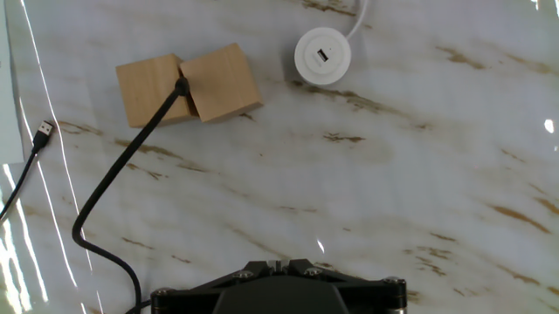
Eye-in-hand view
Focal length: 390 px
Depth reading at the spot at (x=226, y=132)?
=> 0.444m
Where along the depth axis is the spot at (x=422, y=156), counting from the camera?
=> 0.437m
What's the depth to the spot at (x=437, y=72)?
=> 0.430m
